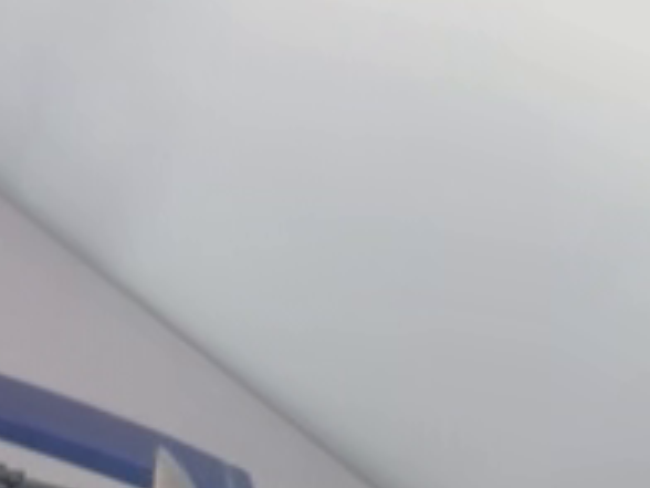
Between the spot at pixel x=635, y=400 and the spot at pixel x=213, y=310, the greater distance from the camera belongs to the spot at pixel x=213, y=310.
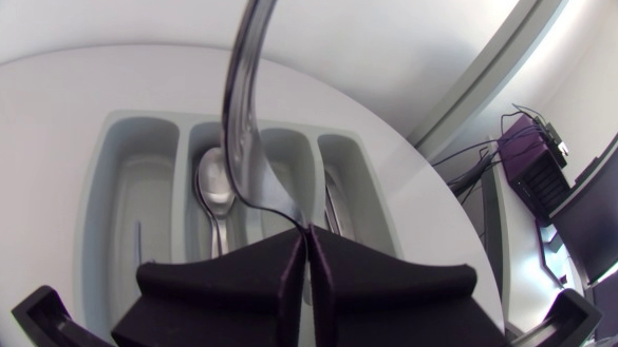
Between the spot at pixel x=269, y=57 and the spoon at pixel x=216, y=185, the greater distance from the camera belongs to the spot at pixel x=269, y=57.
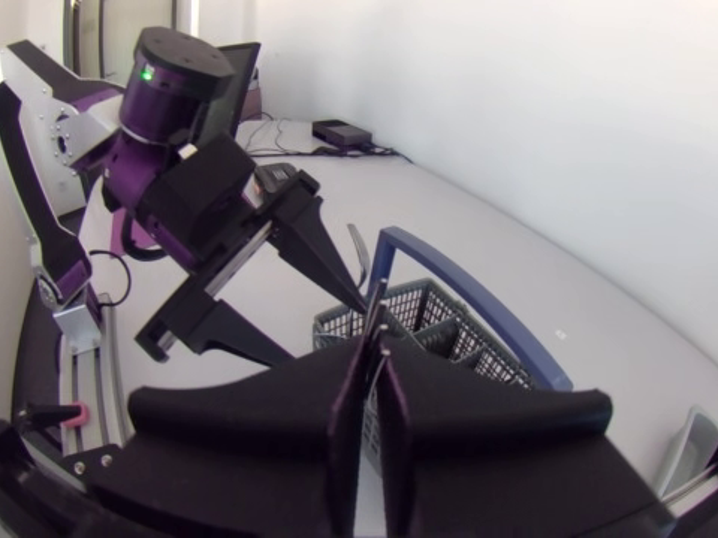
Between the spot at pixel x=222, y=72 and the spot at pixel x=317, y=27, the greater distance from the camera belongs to the spot at pixel x=317, y=27.
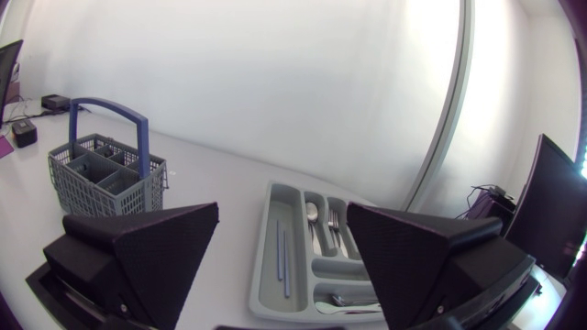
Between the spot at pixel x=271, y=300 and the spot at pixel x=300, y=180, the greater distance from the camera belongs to the spot at pixel x=300, y=180.
